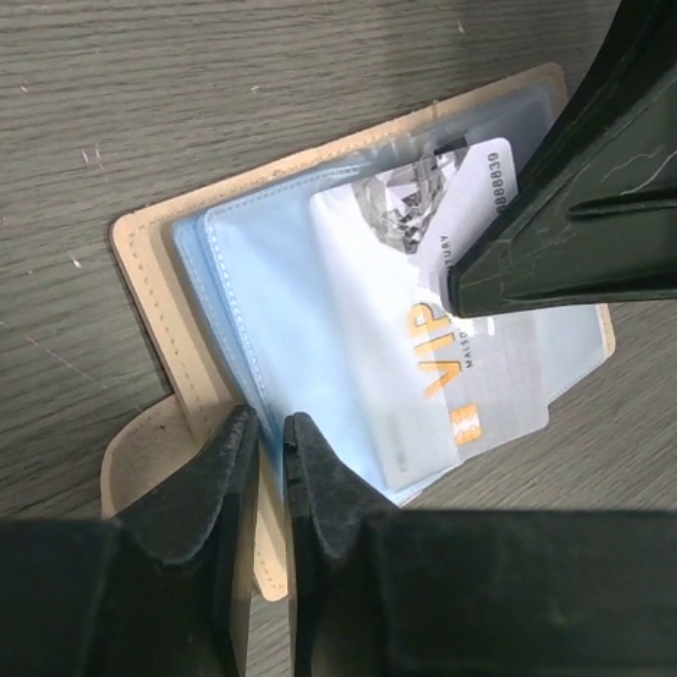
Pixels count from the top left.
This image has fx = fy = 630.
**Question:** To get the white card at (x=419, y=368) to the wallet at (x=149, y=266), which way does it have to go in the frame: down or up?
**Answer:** up

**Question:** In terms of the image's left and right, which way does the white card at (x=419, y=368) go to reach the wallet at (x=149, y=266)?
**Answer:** left

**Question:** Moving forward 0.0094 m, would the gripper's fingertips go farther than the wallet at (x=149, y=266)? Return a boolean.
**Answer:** false

